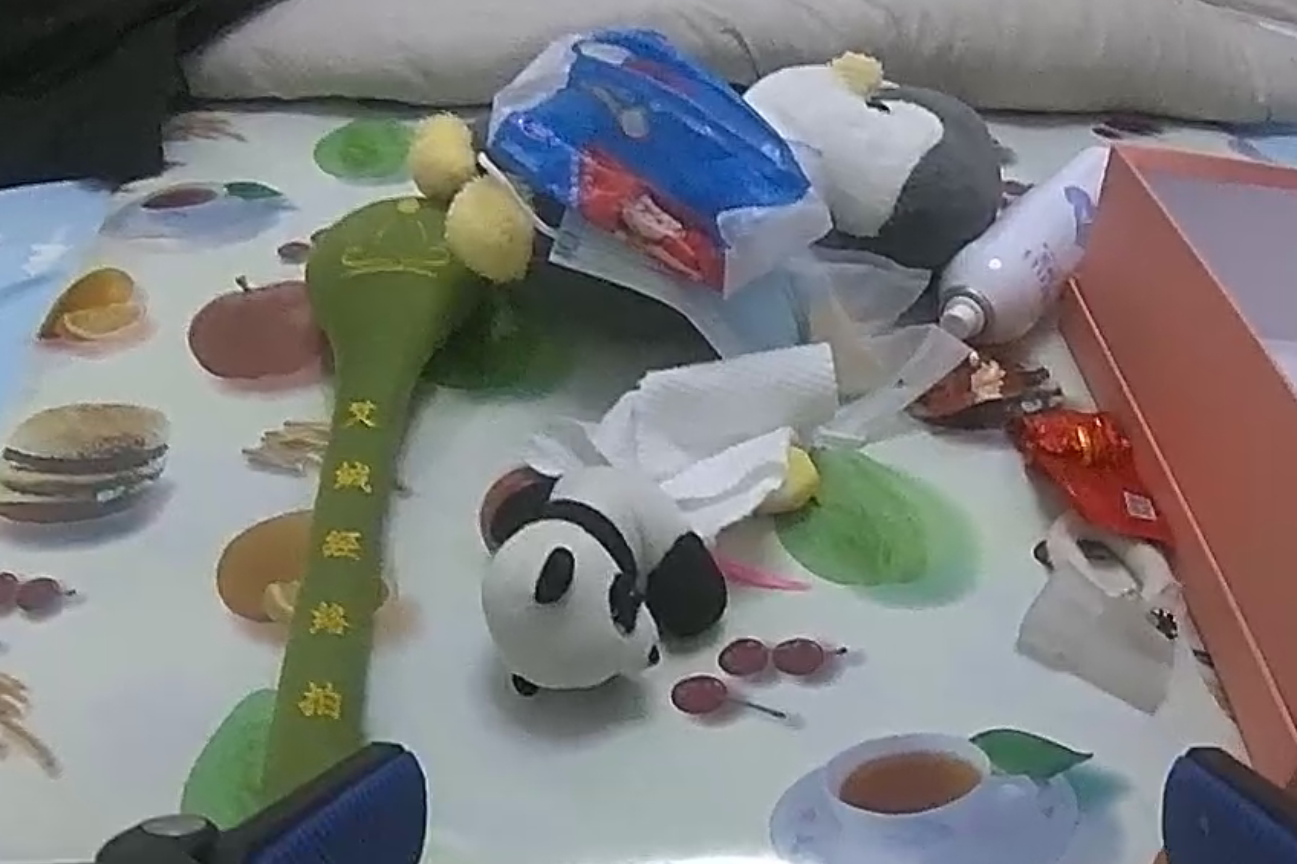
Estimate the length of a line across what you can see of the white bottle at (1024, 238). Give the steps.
Actual size ≈ 5.3 cm
Edge pixels: (1000, 214), (1066, 280)
Size in pixels = √((1066 − 1000)² + (280 − 214)²) = 93 px
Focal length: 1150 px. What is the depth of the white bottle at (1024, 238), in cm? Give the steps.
Distance from the camera = focal length × actual size ÷ size in pixels = 1150 × 5.3 ÷ 93 = 65.5 cm
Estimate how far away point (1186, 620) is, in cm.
48.9
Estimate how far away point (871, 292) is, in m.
0.575
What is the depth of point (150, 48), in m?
0.662
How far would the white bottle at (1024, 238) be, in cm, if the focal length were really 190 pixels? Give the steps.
Distance from the camera = focal length × actual size ÷ size in pixels = 190 × 5.3 ÷ 93 = 10.8 cm
